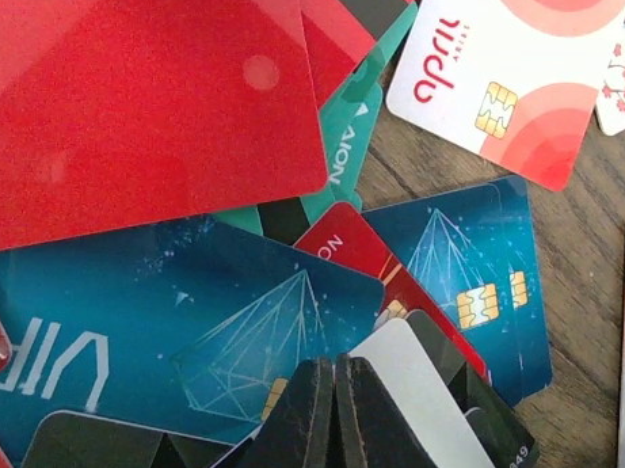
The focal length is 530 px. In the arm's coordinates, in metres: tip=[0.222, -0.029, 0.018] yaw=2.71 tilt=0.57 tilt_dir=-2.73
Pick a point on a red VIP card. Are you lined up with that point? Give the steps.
Red VIP card: at (101, 72)
Spot straight below the gripper: (321, 378)
Error right in the picture ≈ -0.037 m
Error up in the picture ≈ 0.054 m
Picture right, in the arm's axes = (cos(yaw), sin(yaw)) = (cos(2.71), sin(2.71)) = (-0.908, 0.418)
Picture up, in the arm's axes = (-sin(yaw), cos(yaw)) = (-0.418, -0.908)
Move = error right * picture right + error up * picture up = -0.037 * (-0.908, 0.418) + 0.054 * (-0.418, -0.908) = (0.011, -0.064) m
New position = tip + move = (0.222, -0.029) + (0.011, -0.064) = (0.233, -0.093) m
Length of the move = sqrt(0.011^2 + (-0.064)^2) = 0.065 m
Lined up (within 0.02 m)? 0.065 >= 0.02, so no
